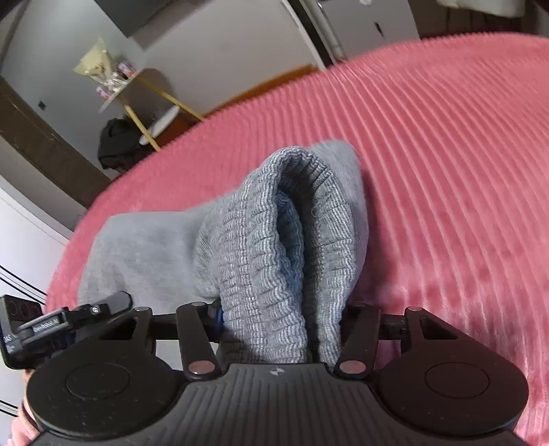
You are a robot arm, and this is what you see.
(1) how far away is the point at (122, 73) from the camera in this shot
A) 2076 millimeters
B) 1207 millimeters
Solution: B
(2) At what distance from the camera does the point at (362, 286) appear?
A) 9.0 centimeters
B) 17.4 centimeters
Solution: B
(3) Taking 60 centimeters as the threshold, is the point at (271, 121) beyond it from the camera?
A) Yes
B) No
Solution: B
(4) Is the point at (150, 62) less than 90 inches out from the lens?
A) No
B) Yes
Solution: B
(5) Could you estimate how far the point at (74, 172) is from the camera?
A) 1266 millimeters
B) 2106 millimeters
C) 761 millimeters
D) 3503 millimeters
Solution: B
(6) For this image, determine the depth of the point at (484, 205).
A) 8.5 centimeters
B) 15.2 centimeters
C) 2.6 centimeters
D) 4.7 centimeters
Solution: B
